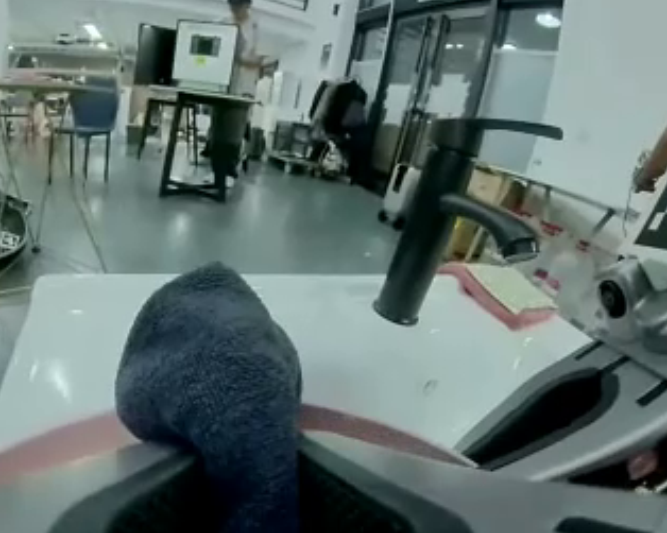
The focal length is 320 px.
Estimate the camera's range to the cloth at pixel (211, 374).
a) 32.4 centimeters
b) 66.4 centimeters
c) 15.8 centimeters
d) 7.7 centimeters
d

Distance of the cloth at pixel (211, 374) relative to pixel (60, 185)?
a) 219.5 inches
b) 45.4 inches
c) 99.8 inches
c

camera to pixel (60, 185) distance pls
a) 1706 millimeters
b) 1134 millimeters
a

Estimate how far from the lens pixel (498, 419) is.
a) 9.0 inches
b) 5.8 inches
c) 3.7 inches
b

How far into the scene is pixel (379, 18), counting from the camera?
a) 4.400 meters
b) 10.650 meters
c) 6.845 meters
a

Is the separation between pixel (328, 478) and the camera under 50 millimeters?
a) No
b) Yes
a

